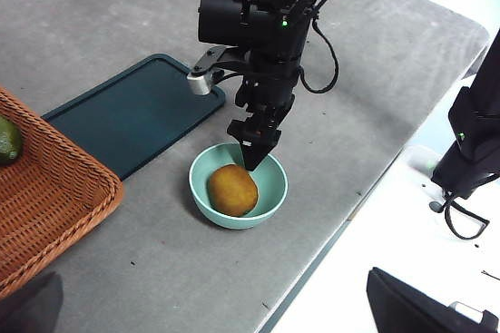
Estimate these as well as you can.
### From this vantage point, how far off is the flat dark rectangular tray located at 137,109, in centimeters? No need to be exact.
From the viewpoint of this photo, the flat dark rectangular tray located at 137,109 is 63cm away.

### From this vantage point, how far off is the small oval orange-brown fruit located at 232,190, in centimeters? No need to be exact.
From the viewpoint of this photo, the small oval orange-brown fruit located at 232,190 is 50cm away.

### What's the length of the vector from the flat dark rectangular tray located at 137,109 to the small oval orange-brown fruit located at 232,190, in centimeters? No need to be exact.
As the crow flies, the flat dark rectangular tray located at 137,109 to the small oval orange-brown fruit located at 232,190 is 22cm.

